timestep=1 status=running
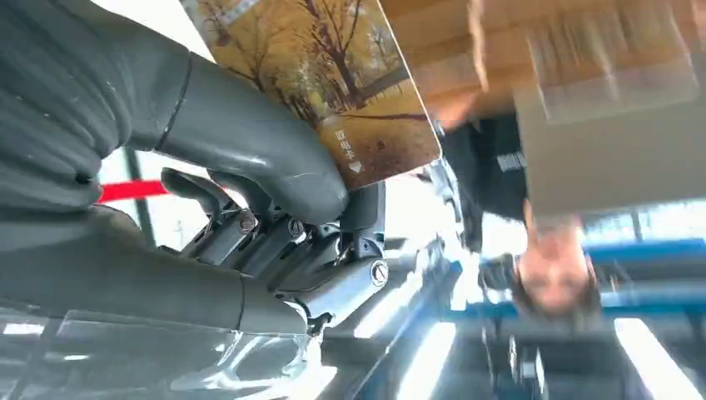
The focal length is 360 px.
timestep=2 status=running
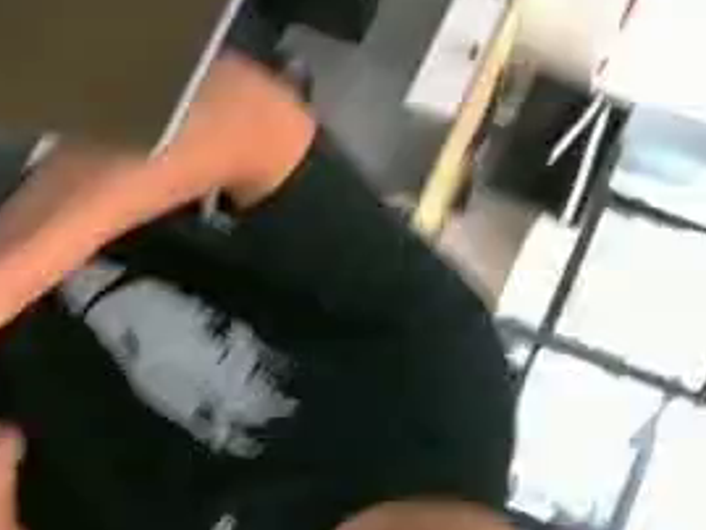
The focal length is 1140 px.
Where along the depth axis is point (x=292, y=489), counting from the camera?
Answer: ~97.1 cm
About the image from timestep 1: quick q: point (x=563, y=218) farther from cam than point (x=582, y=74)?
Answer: yes
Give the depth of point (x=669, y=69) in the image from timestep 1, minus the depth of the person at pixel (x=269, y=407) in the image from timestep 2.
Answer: -81.7 cm
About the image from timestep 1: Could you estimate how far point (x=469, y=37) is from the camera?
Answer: ~18.1 cm
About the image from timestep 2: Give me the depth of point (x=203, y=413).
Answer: ~97.6 cm
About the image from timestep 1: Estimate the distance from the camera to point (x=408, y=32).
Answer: ~18.4 cm
